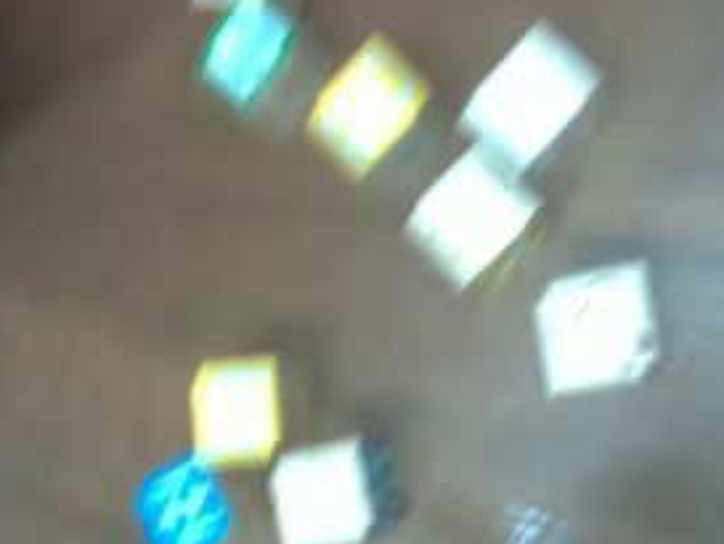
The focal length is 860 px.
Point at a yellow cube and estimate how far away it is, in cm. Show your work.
Position in the image: (237, 383)
Endpoints: (236, 359), (236, 465)
Span in the image = 465 - 359 = 106 px
True span ≈ 3.7 cm
Distance = focal length × true span / span in the image = 860 × 3.7 / 106 = 30.0 cm
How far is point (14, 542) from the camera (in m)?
0.359
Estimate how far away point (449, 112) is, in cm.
30.8
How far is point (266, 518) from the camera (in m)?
0.325
